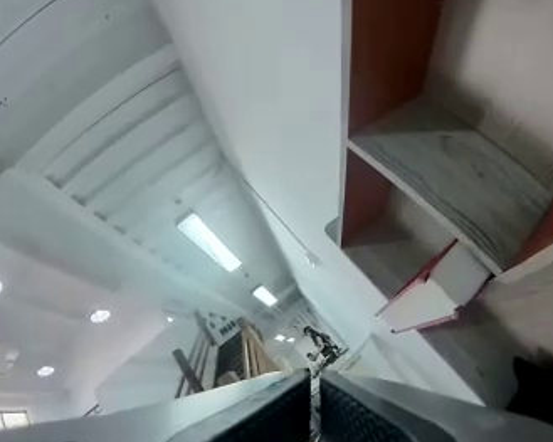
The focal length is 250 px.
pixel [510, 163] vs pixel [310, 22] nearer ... pixel [510, 163]
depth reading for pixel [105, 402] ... 2369 millimeters
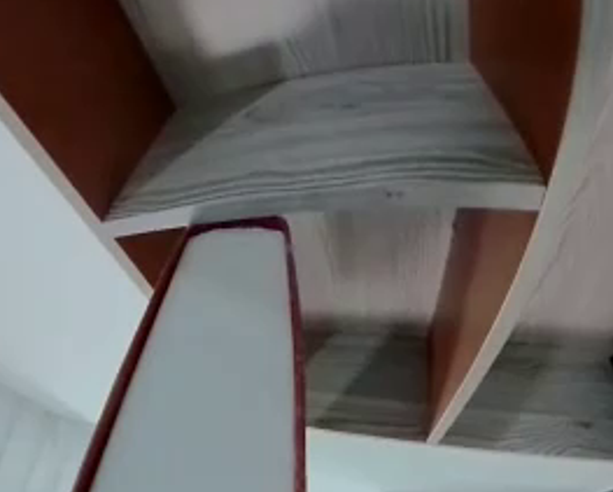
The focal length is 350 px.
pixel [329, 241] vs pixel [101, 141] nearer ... pixel [101, 141]
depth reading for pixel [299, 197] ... 158 millimeters
